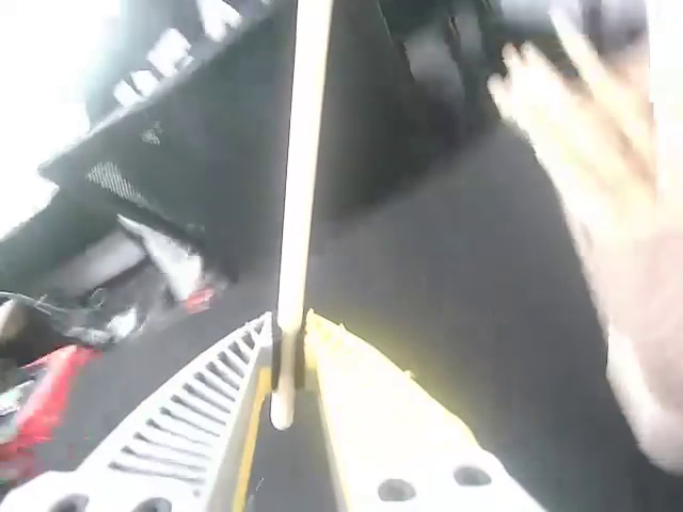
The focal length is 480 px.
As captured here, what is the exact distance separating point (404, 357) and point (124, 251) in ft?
3.42

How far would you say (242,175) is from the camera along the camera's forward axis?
0.70 m

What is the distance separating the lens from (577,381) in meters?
0.33

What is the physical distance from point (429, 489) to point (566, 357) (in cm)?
32.0

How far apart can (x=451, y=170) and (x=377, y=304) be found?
24.5cm

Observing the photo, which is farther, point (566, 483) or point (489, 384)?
point (489, 384)

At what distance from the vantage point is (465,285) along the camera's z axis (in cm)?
45.6

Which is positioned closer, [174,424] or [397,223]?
[174,424]

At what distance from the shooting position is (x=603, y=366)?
331 mm

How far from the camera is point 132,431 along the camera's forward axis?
0.277ft

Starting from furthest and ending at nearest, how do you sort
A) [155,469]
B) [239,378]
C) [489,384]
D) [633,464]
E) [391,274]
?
[391,274], [489,384], [633,464], [239,378], [155,469]

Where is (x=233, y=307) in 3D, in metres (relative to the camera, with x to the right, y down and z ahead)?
(-0.125, 0.076, 0.629)

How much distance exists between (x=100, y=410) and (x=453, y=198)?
0.50 meters

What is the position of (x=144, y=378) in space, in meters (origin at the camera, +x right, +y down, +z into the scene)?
(-0.226, 0.158, 0.597)

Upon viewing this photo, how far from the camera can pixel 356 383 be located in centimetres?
10.1

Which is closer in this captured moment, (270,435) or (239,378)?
(239,378)

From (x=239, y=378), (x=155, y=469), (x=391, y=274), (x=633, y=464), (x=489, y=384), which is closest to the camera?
(x=155, y=469)

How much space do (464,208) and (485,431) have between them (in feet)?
0.94

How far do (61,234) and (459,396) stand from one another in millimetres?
1155

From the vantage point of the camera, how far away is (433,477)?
0.07 meters

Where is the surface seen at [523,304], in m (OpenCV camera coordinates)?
(0.162, 0.046, 0.406)

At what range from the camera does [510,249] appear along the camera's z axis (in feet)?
1.53

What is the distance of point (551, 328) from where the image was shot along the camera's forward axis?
1.229ft
